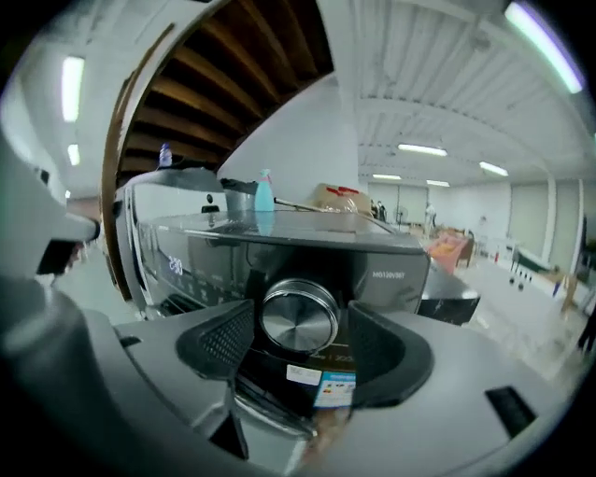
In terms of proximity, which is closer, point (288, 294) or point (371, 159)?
point (288, 294)

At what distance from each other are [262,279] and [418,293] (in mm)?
131

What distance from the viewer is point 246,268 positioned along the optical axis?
12.2 cm

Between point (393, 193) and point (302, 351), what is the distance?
7092 mm

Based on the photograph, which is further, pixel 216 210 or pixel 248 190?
pixel 248 190

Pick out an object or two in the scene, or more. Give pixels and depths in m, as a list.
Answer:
- dial (299, 317): 0.098 m
- washer (397, 270): 0.092 m

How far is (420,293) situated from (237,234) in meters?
0.171

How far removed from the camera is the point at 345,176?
1.635 m

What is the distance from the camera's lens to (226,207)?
2.764ft

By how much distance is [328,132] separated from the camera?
138.7cm

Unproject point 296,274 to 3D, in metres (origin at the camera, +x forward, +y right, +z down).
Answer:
(0.115, -0.001, 0.030)

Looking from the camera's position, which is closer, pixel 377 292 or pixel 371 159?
pixel 377 292

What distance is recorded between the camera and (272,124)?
1397mm

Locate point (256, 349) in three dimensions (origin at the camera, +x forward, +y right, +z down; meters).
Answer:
(0.141, -0.049, 0.133)

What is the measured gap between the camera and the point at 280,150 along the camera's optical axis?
1.503m

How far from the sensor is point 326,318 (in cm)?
9.3

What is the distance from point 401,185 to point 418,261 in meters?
7.165

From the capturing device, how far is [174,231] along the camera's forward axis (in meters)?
0.151
